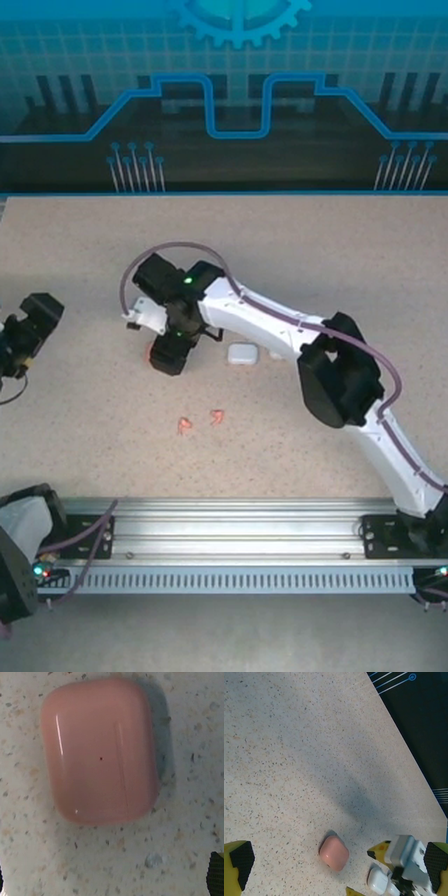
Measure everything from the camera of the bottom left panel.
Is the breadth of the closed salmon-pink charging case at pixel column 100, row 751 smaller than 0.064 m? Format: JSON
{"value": true}

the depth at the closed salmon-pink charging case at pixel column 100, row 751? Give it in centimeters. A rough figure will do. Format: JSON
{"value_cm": 11}

